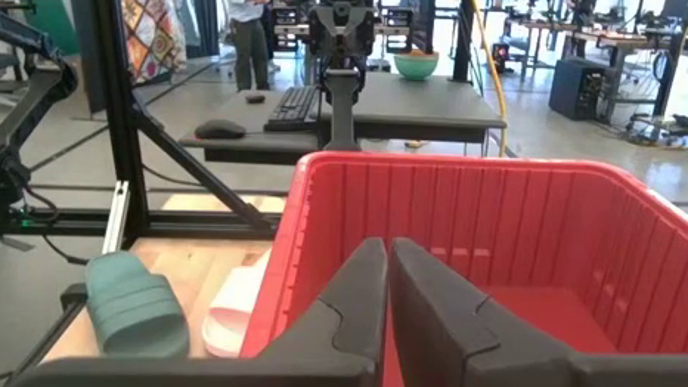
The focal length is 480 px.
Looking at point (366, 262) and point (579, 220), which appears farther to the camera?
point (579, 220)

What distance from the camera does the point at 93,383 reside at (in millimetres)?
35

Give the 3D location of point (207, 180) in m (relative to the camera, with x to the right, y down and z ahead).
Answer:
(-0.227, -0.021, 0.800)

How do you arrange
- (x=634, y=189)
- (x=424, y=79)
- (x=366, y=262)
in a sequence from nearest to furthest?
1. (x=366, y=262)
2. (x=634, y=189)
3. (x=424, y=79)

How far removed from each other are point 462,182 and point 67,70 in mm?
801

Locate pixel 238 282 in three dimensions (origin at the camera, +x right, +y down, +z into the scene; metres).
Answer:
(-0.137, 0.116, 0.631)

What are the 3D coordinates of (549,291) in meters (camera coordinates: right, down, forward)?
(0.239, 0.113, 0.556)

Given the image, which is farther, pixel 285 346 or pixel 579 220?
pixel 579 220

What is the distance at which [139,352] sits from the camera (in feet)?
1.863

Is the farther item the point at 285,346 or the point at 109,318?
the point at 109,318

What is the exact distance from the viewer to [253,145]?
1.092 m

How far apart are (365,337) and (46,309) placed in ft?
7.668

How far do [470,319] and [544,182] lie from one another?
502mm

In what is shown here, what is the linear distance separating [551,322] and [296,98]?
102.6 cm

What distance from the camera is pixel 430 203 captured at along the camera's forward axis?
0.540 metres

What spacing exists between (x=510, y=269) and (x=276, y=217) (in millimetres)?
431

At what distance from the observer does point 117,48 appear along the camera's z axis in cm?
72.5

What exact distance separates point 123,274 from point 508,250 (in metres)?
0.487

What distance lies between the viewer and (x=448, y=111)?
1.108m

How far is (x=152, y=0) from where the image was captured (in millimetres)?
5433

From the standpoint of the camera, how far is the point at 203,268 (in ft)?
2.481

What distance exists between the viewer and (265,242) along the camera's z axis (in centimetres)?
82.3

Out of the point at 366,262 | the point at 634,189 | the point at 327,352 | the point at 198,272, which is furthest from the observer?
the point at 198,272
